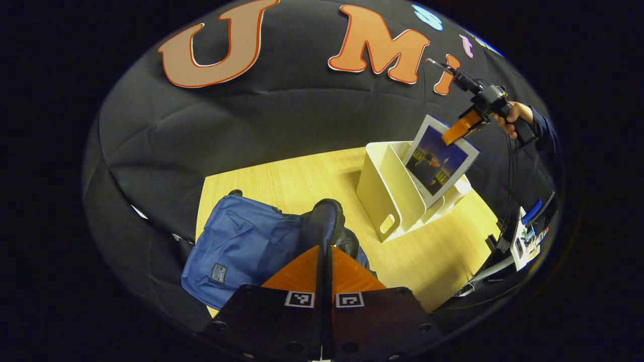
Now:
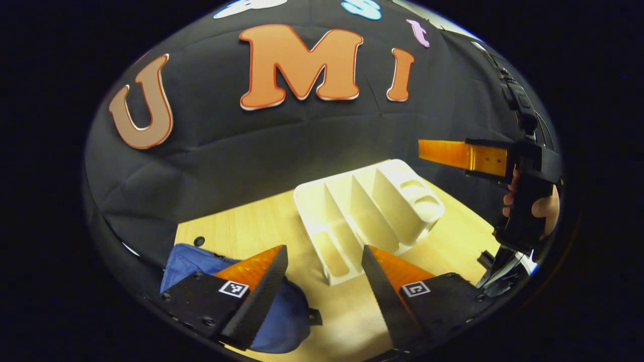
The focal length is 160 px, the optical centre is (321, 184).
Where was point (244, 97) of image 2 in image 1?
[332, 58]
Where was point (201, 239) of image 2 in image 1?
[237, 192]
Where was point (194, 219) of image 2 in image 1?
[227, 172]
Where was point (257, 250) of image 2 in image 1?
[307, 203]
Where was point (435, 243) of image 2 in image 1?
[457, 217]
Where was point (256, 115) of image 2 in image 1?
[336, 76]
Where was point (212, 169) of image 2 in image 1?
[272, 117]
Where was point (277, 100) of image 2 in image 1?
[358, 69]
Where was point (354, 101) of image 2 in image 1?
[411, 86]
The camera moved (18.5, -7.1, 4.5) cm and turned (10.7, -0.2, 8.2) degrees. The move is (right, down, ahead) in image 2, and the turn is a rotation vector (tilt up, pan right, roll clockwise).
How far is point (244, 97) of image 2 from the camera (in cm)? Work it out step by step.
In image 1: (332, 58)
Lens distortion: too large to triangulate
Depth ≈ 33.5 cm
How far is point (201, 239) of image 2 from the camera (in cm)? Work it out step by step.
In image 1: (237, 192)
Lens distortion: too large to triangulate
Depth ≈ 47.4 cm
